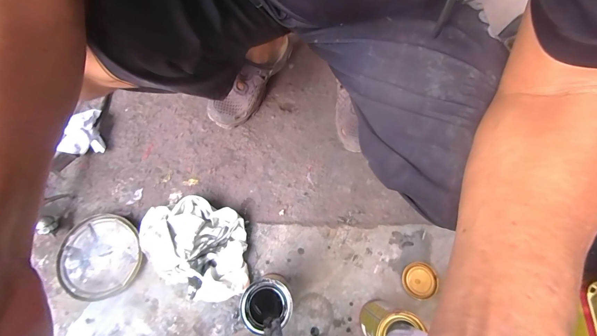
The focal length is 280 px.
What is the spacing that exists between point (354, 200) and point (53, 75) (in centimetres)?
49.8

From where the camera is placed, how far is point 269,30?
0.44 m

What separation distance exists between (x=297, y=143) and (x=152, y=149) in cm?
32.0

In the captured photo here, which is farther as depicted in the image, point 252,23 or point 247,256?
point 247,256

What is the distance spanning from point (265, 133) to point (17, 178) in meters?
0.48

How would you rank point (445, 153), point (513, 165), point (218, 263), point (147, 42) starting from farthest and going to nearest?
point (218, 263) > point (147, 42) > point (445, 153) > point (513, 165)

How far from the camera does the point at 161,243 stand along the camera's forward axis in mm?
495

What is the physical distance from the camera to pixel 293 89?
0.67 meters

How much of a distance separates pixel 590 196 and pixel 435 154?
125 millimetres

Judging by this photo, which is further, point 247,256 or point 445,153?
point 247,256

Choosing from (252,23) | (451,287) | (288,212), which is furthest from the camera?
(288,212)

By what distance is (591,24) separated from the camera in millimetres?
170

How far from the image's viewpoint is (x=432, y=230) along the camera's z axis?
0.55 m

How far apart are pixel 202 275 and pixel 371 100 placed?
0.41m

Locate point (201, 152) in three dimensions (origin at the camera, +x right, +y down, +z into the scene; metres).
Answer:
(-0.213, -0.034, 0.612)

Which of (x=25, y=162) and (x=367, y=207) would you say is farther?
(x=367, y=207)

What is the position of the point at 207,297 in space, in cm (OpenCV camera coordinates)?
(-16.3, 23.1, 49.8)

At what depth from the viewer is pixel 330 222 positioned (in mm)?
559

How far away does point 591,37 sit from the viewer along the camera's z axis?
17.4cm

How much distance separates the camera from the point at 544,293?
0.14 meters

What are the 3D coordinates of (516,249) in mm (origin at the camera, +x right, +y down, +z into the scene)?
(123, 46, 157)

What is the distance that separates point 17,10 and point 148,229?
1.309 feet

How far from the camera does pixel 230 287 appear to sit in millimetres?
490
